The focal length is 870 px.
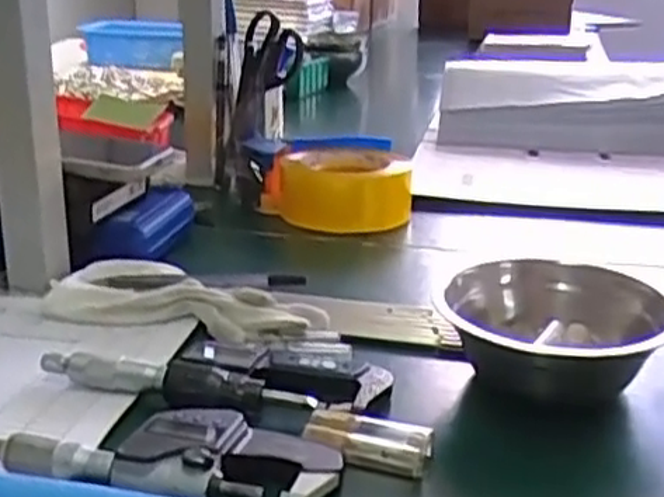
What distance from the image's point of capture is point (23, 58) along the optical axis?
508 mm

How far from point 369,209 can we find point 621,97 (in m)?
0.411

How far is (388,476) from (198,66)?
19.15 inches

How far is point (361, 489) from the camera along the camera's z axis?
39.2 centimetres

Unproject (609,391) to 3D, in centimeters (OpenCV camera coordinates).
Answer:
(14.2, 7.3, 44.7)

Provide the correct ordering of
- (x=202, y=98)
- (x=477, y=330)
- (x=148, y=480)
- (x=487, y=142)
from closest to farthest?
(x=148, y=480), (x=477, y=330), (x=202, y=98), (x=487, y=142)

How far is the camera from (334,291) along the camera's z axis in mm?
575

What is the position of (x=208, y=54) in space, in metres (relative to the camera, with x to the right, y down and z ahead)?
(-0.108, -0.170, 0.760)

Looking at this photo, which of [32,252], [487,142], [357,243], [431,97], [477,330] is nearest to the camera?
[477,330]

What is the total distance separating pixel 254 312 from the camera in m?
0.508

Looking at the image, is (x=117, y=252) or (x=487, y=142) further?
(x=487, y=142)

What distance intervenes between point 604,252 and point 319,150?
10.31 inches

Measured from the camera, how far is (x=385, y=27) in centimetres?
203.1

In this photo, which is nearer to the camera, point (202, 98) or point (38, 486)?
point (38, 486)

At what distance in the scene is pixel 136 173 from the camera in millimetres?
570

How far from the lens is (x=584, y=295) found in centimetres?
51.1

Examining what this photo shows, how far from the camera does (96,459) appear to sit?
0.380 meters

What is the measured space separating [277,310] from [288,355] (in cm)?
4.5

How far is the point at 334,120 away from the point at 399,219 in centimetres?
62.6

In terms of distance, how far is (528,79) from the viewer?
39.63 inches

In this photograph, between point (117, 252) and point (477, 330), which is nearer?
point (477, 330)

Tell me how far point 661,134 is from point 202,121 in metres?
0.497

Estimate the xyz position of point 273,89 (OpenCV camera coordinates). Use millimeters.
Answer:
(-51, -138, 755)
